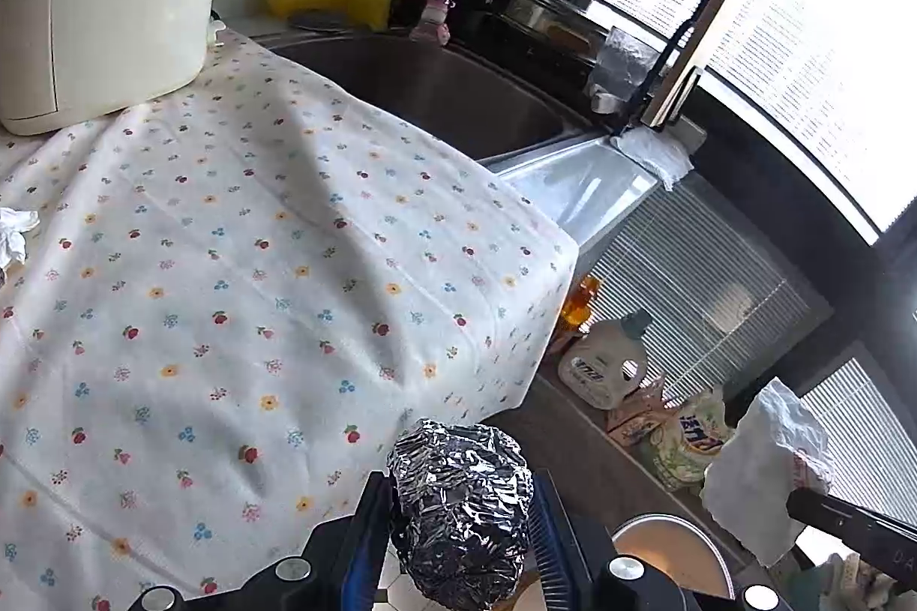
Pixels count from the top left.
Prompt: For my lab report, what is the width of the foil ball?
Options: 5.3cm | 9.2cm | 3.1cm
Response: 3.1cm

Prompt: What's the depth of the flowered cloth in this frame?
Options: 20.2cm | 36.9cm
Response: 20.2cm

